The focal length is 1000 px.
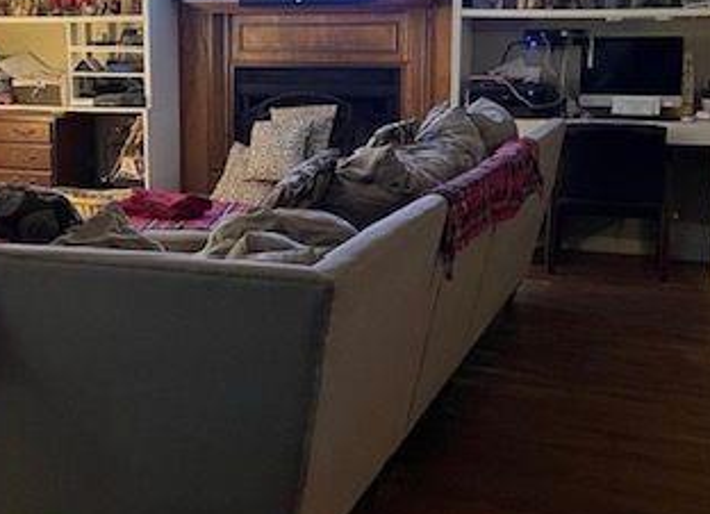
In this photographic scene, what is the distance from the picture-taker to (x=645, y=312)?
4.65 m

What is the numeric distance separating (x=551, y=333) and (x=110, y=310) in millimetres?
2711

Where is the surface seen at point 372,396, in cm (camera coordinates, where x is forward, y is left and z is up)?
(232, -4, -31)

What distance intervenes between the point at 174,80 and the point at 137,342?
4.81 m

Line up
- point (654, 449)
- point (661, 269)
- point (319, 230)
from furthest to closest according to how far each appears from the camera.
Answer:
point (661, 269)
point (654, 449)
point (319, 230)

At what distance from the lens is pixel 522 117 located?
5.56m

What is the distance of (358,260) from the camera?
192cm

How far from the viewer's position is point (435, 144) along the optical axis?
3.27 metres

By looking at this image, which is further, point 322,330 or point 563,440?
point 563,440

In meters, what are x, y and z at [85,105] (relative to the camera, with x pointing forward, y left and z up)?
(6.29, 1.74, 0.97)

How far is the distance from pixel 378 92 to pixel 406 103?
7.1 inches

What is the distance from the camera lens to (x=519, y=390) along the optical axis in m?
3.64

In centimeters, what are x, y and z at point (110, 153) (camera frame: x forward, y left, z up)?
(668, 166, 70)

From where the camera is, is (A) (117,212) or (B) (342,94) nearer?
(A) (117,212)

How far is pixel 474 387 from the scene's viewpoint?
363cm

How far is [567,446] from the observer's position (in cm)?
318

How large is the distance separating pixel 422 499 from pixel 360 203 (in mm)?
822

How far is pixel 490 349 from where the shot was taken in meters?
4.05

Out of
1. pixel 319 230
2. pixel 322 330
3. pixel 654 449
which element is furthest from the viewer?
pixel 654 449

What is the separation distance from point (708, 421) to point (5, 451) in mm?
2272

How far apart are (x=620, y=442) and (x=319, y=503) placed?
1389 millimetres

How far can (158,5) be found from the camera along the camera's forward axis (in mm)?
6164

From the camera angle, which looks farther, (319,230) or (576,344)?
(576,344)
